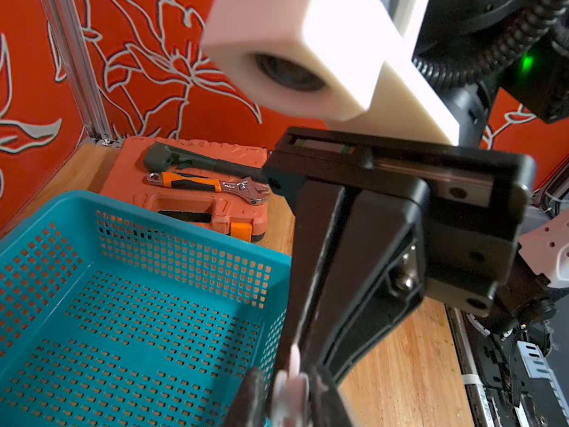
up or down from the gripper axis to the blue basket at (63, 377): down
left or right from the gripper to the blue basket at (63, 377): left
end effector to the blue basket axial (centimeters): 18.5
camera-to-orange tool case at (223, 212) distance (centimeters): 50.9
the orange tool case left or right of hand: left
